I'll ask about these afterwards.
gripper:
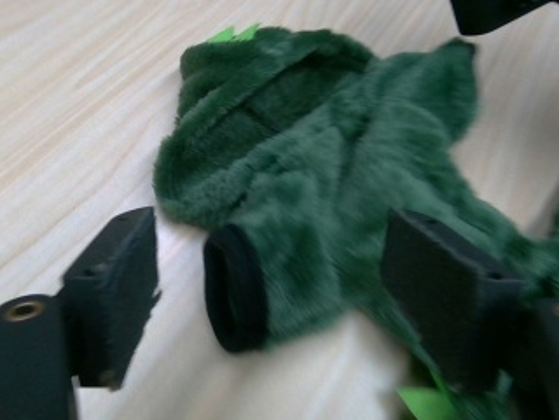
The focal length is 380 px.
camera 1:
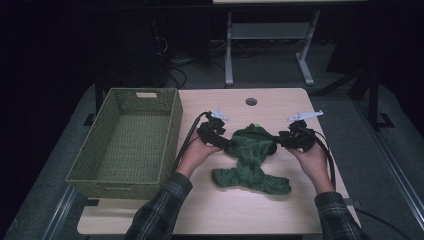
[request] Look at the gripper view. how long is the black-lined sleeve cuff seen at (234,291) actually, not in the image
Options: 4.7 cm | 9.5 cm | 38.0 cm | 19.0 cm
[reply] 4.7 cm
